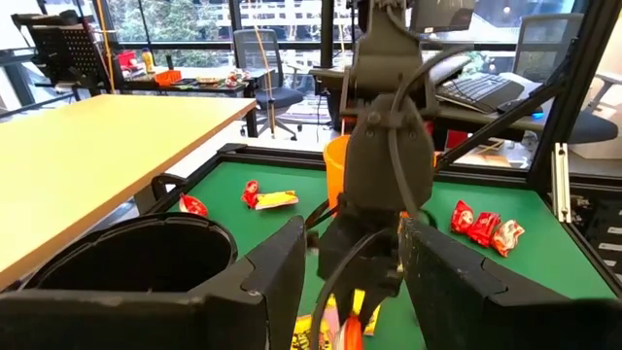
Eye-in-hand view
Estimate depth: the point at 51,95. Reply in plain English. The point at 51,95 has a depth from the camera of 343.9 cm.
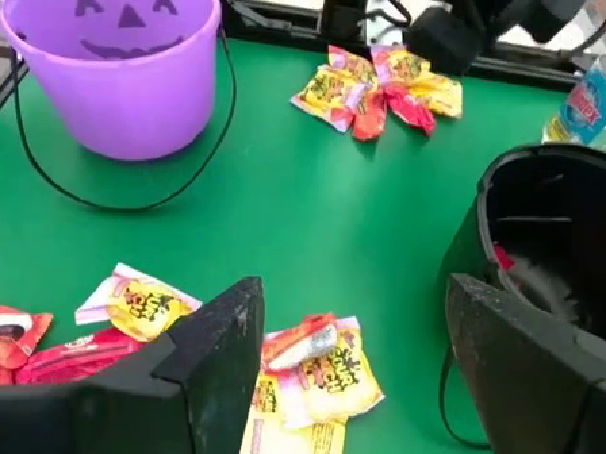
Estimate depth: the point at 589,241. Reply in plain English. The point at 589,241 has a depth from the camera of 37.4 cm.
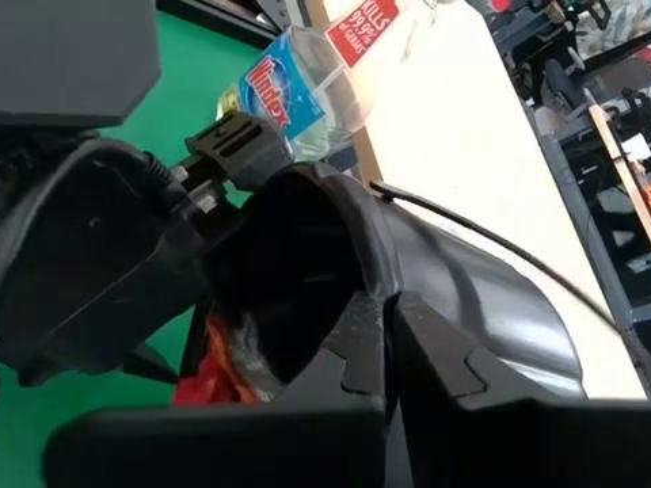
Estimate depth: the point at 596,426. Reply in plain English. The point at 596,426 has a depth from the camera of 3.4 cm.
